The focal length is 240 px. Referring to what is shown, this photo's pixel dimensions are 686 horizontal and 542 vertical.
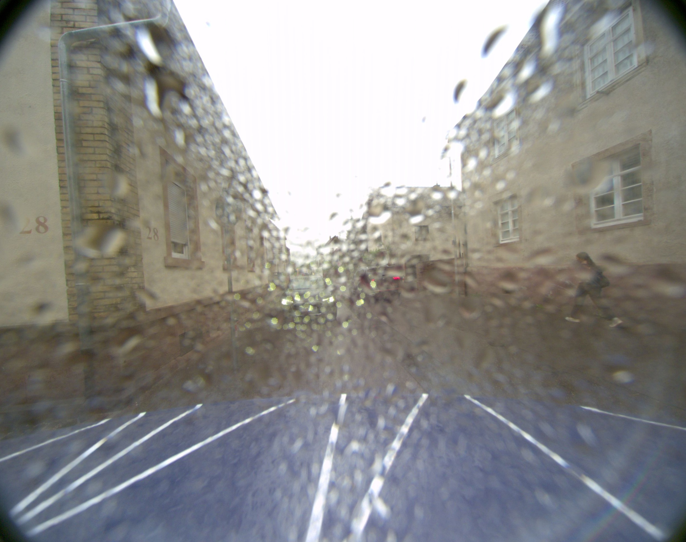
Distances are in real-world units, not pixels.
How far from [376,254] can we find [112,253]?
21.6 meters

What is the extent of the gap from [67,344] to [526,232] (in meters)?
9.91

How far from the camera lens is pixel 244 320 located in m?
8.44

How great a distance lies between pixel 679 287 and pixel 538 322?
233 centimetres

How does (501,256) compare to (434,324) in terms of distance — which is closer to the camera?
(434,324)

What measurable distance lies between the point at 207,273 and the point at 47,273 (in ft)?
10.0

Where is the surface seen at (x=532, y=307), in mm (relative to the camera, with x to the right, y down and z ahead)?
(5522, 985, 7052)

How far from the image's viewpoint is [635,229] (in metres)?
4.72

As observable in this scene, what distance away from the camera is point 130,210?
11.2 feet

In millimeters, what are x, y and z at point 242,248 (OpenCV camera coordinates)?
(-3871, -974, 9176)

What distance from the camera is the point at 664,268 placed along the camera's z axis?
436cm

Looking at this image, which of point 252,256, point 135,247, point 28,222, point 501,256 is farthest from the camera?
point 252,256

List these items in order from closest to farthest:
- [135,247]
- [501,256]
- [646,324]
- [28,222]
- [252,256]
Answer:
[28,222], [135,247], [646,324], [501,256], [252,256]

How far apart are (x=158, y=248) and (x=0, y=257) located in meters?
1.53

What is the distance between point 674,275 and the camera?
4.20 meters

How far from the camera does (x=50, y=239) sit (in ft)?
9.21

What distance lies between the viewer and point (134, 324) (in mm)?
3289

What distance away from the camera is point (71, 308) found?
8.95 ft

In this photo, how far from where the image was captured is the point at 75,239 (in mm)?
2816

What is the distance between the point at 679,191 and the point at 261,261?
547 inches

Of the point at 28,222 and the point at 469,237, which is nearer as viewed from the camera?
the point at 28,222

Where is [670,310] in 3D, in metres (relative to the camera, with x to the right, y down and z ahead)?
(5.80, 0.65, 4.28)
